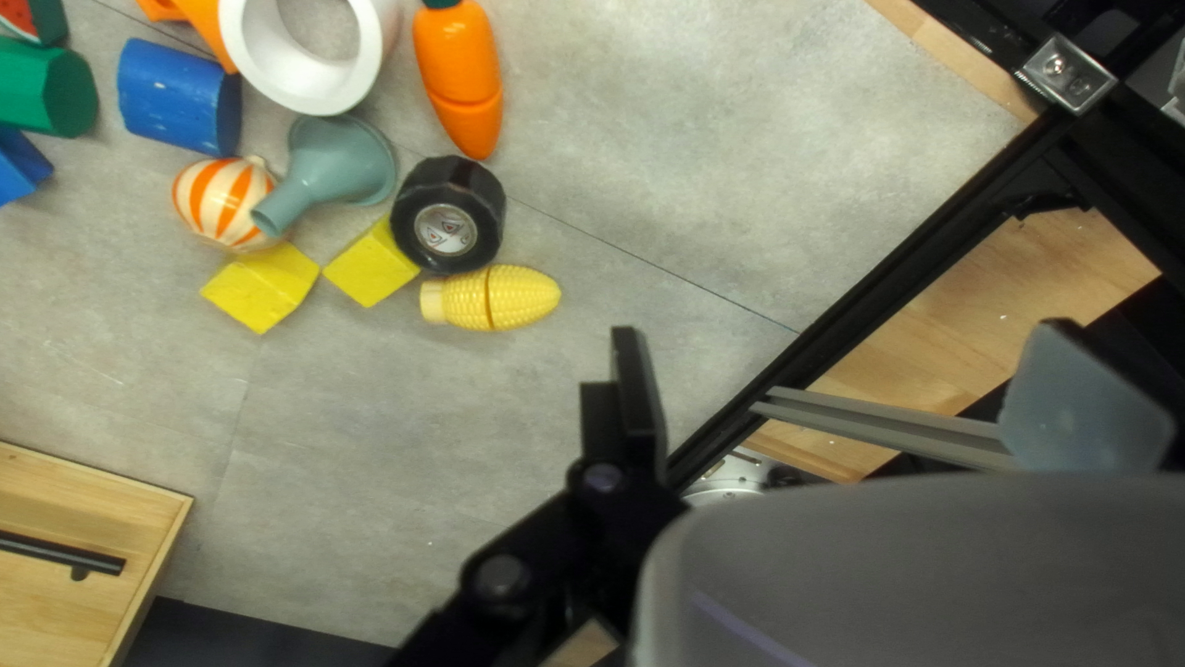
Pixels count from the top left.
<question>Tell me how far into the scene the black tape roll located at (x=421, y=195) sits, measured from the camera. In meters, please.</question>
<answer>0.322 m.</answer>
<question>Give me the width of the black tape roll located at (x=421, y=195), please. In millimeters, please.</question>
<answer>54 mm.</answer>
